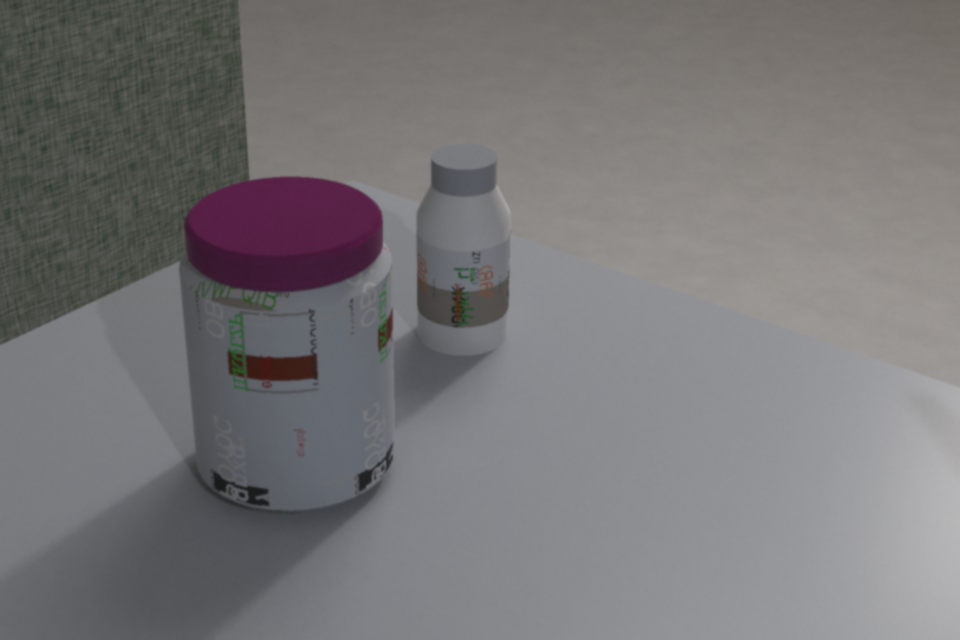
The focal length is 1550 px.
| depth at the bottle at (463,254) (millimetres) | 698 |
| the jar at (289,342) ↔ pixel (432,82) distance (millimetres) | 2716 |
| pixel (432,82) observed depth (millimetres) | 3237 |
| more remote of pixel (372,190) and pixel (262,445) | pixel (372,190) |
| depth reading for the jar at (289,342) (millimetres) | 569 |
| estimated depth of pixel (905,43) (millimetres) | 3497 |
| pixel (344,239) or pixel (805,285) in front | pixel (344,239) |
